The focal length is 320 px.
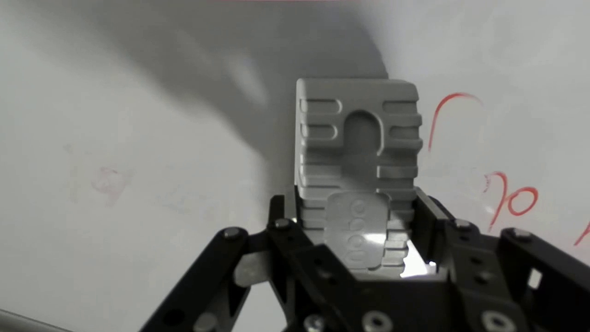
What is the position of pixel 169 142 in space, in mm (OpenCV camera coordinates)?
(-67, -13, 174)

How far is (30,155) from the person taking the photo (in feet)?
0.57

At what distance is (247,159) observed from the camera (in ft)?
0.59

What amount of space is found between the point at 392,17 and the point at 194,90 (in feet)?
0.34

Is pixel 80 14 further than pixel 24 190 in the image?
No

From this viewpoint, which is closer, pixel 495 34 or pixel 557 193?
pixel 495 34

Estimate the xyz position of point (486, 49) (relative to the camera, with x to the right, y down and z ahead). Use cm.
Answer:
(10.0, -6.0, 16.1)

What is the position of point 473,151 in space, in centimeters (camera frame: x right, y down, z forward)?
(10.7, -0.8, 18.4)

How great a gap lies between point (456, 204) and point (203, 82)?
166 mm

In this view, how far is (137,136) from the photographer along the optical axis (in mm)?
172

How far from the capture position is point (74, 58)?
154 millimetres

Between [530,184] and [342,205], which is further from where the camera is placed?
[530,184]

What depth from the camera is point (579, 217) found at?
20.5 centimetres

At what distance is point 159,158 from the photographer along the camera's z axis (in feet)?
0.58

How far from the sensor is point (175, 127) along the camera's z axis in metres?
0.17

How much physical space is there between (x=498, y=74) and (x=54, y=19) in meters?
0.22

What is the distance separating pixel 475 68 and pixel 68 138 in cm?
22.0

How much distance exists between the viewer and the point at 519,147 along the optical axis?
184 millimetres

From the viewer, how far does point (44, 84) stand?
15.9 cm

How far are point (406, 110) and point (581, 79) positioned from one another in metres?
0.11

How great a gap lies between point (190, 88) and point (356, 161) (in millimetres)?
92
